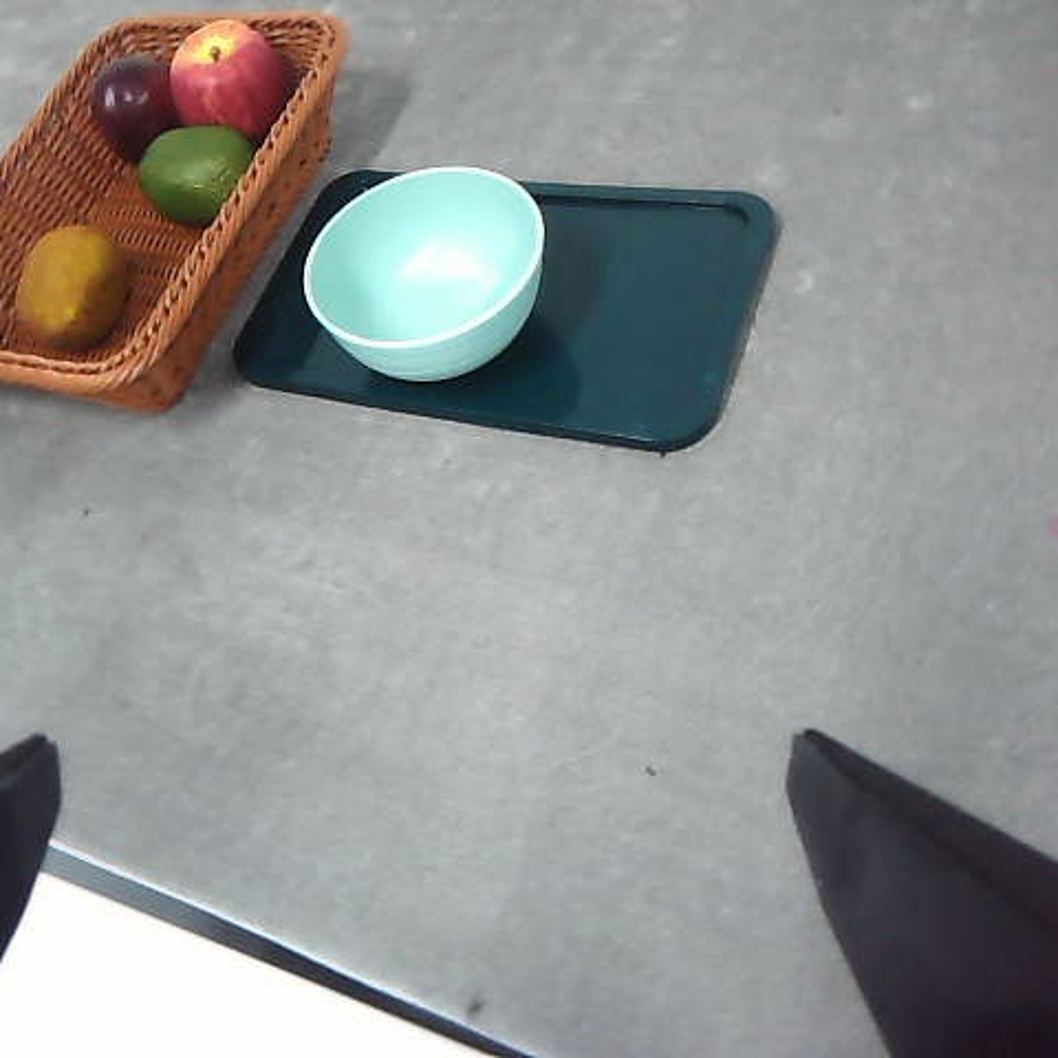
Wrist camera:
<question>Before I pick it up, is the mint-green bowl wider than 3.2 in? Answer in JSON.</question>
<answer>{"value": true}</answer>
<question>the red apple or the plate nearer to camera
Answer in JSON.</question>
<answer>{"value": "plate"}</answer>
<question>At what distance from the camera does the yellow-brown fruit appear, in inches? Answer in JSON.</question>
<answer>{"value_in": 21.6}</answer>
